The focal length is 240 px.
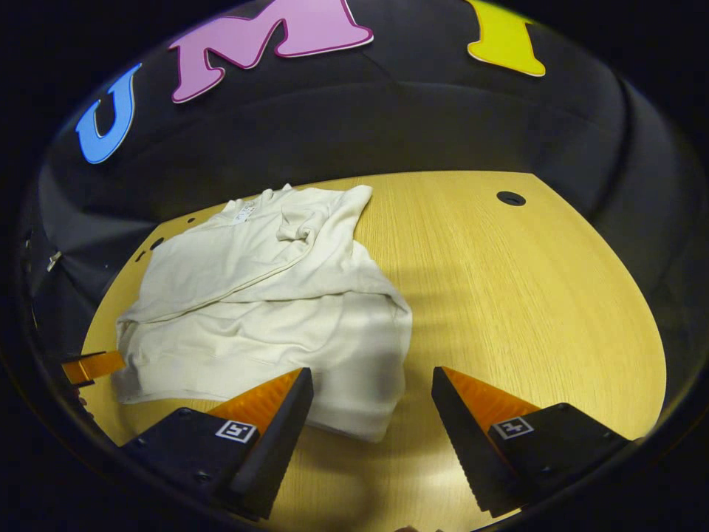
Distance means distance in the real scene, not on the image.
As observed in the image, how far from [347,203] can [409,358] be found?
10.57 inches

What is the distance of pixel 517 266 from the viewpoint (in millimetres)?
240

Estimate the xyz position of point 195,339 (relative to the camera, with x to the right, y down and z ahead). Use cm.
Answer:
(-18.7, 9.5, 21.8)

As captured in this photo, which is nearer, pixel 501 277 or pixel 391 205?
pixel 501 277

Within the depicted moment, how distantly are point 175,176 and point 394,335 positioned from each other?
609mm

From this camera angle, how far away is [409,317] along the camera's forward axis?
0.213 meters

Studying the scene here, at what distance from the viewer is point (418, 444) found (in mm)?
130

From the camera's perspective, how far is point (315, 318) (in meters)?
0.234

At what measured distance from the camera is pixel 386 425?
0.142m

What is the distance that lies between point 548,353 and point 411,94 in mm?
463

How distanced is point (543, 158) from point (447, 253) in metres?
0.433

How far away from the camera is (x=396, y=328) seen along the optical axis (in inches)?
8.17

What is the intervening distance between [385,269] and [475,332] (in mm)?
132

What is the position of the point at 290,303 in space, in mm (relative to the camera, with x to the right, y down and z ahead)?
(-71, 46, 252)

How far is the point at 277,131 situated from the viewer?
1.198 feet

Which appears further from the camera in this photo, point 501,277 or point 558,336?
point 501,277

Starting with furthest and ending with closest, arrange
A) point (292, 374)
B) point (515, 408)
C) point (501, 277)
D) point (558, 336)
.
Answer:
1. point (501, 277)
2. point (558, 336)
3. point (292, 374)
4. point (515, 408)

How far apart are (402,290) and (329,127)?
0.354 m

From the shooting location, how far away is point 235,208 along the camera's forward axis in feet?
1.571

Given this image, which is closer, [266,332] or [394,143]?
[266,332]

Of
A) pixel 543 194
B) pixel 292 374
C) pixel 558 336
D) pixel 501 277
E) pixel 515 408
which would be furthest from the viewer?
pixel 543 194

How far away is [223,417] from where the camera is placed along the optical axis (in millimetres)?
74

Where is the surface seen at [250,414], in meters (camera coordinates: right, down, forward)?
(-0.049, 0.077, 0.081)
